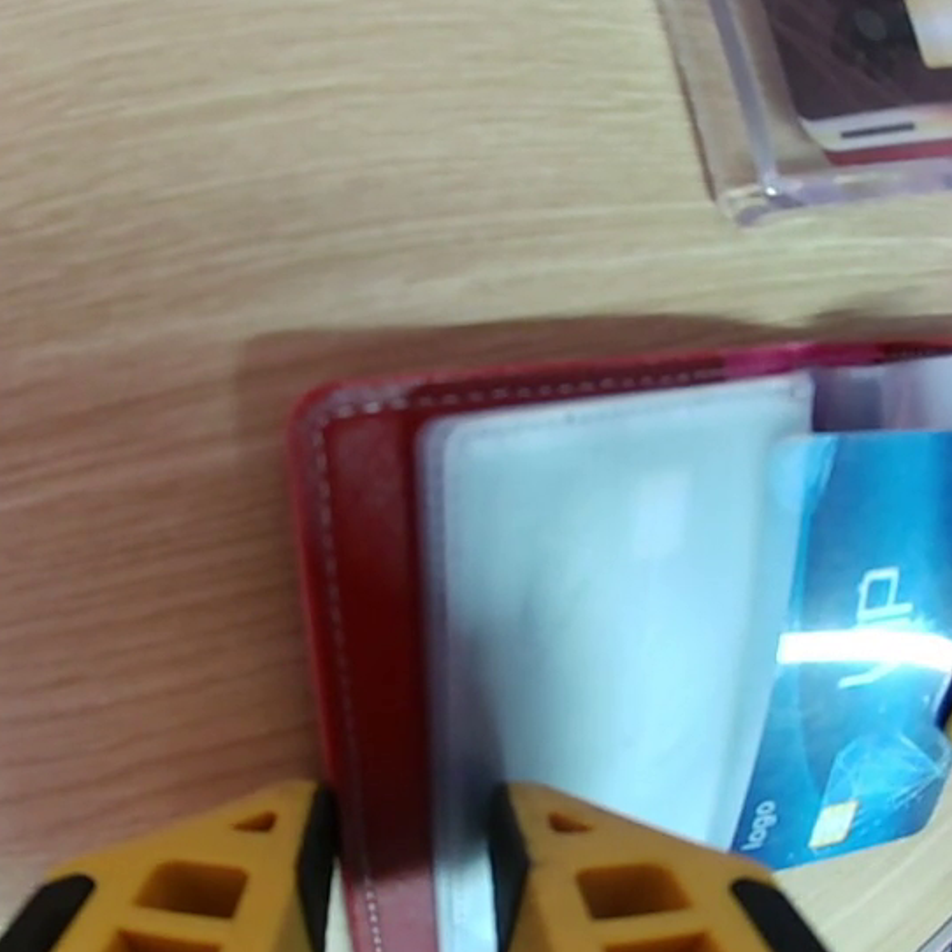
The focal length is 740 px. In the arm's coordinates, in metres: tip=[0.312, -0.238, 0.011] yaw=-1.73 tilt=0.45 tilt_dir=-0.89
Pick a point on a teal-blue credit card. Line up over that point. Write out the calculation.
Teal-blue credit card: at (887, 636)
Where the gripper would land: (417, 806)
Gap right in the picture ≈ 0.075 m
Gap up in the picture ≈ 0.017 m
Picture right, in the arm's axes = (cos(yaw), sin(yaw)) = (cos(-1.73), sin(-1.73)) = (-0.159, -0.987)
Picture up, in the arm's axes = (-sin(yaw), cos(yaw)) = (0.987, -0.159)
Move = gap right × picture right + gap up × picture up = 0.075 × (-0.159, -0.987) + 0.017 × (0.987, -0.159) = (0.005, -0.077) m
Target = tip + move = (0.312, -0.238) + (0.005, -0.077) = (0.317, -0.315) m
Length of the move = √(0.005² + (-0.077)²) = 0.077 m
Lined up before the move (within 0.02 m)? 0.077 ≥ 0.02, so no
